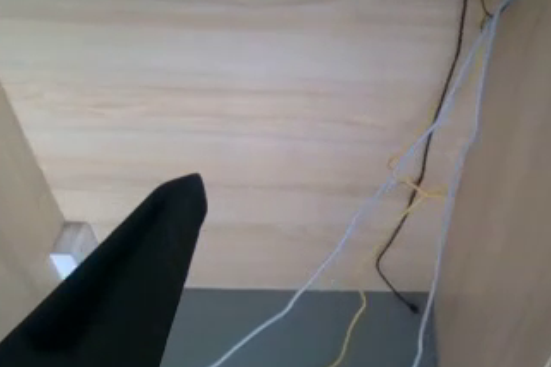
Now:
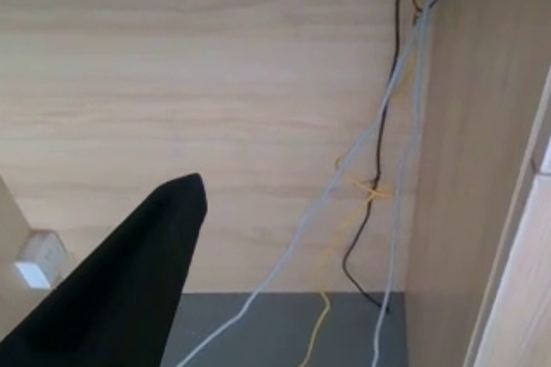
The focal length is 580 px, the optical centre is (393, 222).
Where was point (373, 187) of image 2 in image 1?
[421, 188]
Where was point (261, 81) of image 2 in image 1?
[317, 80]
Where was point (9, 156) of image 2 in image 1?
[53, 147]
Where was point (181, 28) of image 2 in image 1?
[243, 24]
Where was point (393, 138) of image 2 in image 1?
[441, 140]
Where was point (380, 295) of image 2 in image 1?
[410, 295]
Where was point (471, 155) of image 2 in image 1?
out of view
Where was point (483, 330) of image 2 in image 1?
out of view
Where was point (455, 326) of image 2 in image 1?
[532, 328]
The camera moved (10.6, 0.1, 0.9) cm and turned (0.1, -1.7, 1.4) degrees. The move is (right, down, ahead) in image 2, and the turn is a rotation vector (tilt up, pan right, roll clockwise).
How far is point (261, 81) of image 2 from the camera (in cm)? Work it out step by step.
In image 1: (317, 80)
Lens distortion: small
With the camera's turn undone = (317, 80) rotated by (-0.1, 1.7, -1.4) degrees = (331, 83)
Shift in x = 331 - 261 = 70 px
Pixels from centre = 331 - 393 = -62 px
Depth = (focal length · move right - pixels from centre · move ahead) / shift = (580 · 10.6 - (-62) · 0.9) / 70 = (6148 - (-55.8)) / 70 = 6203.8 / 70 = 88.6 cm
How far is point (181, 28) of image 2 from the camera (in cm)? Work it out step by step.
In image 1: (243, 24)
Lens distortion: small
With the camera's turn undone = (243, 24) rotated by (-0.1, 1.7, -1.4) degrees = (257, 30)
Shift in x = 257 - 181 = 76 px
Pixels from centre = 257 - 393 = -136 px
Depth = (focal length · move right - pixels from centre · move ahead) / shift = (580 · 10.6 - (-136) · 0.9) / 76 = (6148 - (-122.4)) / 76 = 6270.4 / 76 = 82.5 cm
